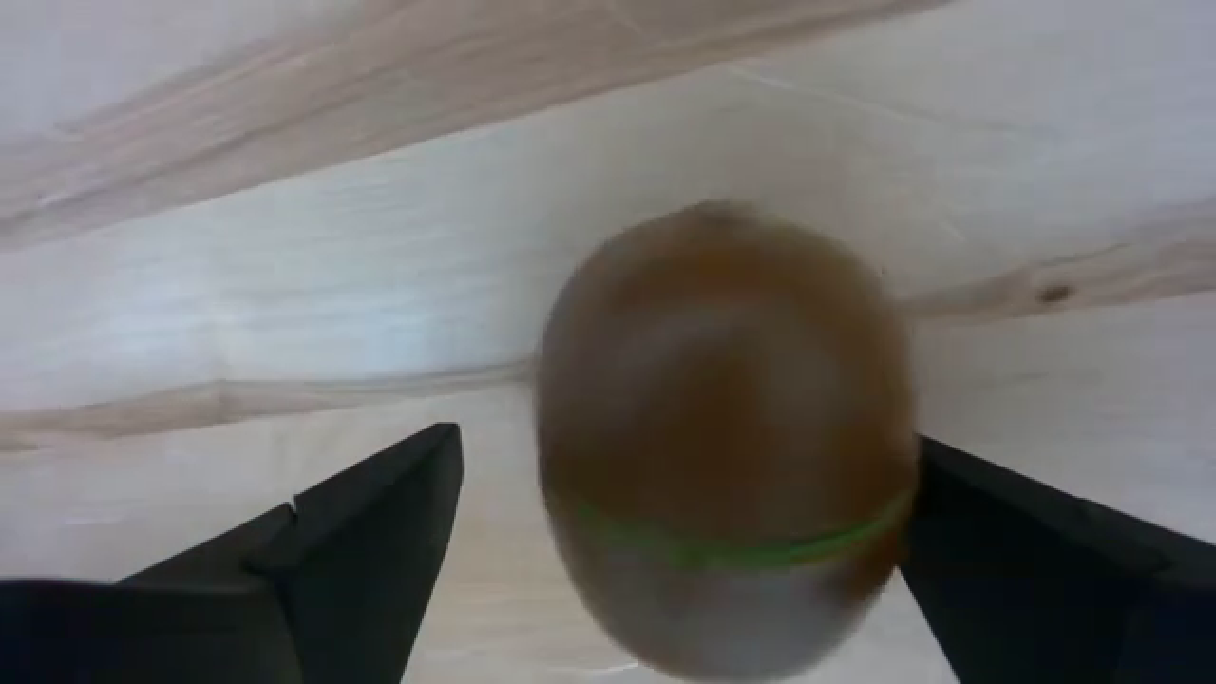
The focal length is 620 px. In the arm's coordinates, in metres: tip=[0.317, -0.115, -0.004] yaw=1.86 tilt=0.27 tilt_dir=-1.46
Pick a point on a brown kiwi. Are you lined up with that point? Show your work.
Brown kiwi: at (728, 439)
Where the gripper would land: (670, 455)
Offset right in the picture ≈ 0.011 m
Offset up in the picture ≈ 0.012 m
Picture right, in the arm's axes = (cos(yaw), sin(yaw)) = (cos(1.86), sin(1.86)) = (-0.285, 0.958)
Picture up, in the arm's axes = (-sin(yaw), cos(yaw)) = (-0.958, -0.285)
Move = offset right · picture right + offset up · picture up = 0.011 · (-0.285, 0.958) + 0.012 · (-0.958, -0.285) = (-0.015, 0.007) m
New position = tip + move = (0.317, -0.115) + (-0.015, 0.007) = (0.302, -0.108) m
Distance to move = √((-0.015)² + 0.007²) = 0.017 m
Lined up (within 0.02 m)? 0.017 < 0.02, so yes
